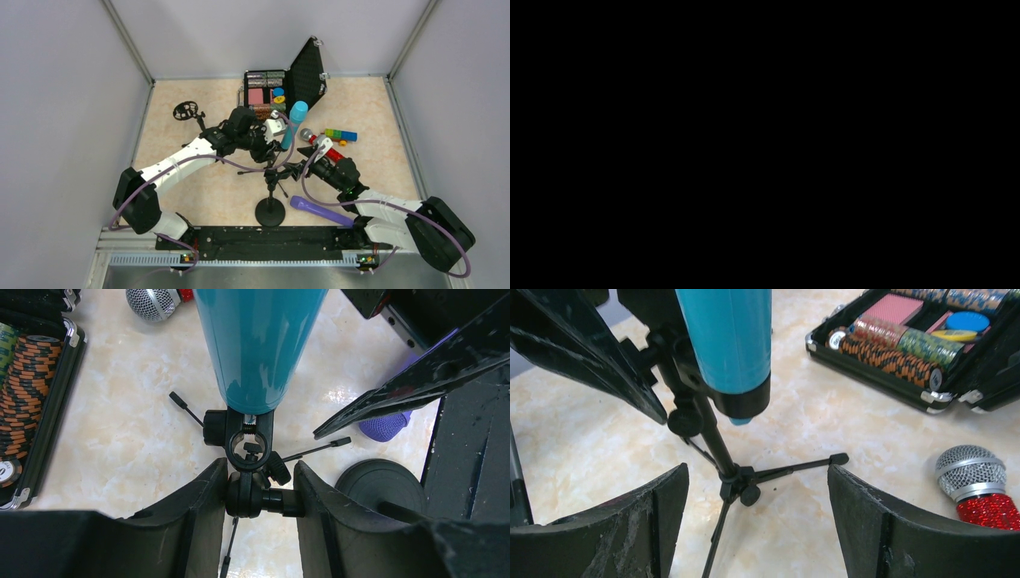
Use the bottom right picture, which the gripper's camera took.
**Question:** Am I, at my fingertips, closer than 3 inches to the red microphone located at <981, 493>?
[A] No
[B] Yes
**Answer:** A

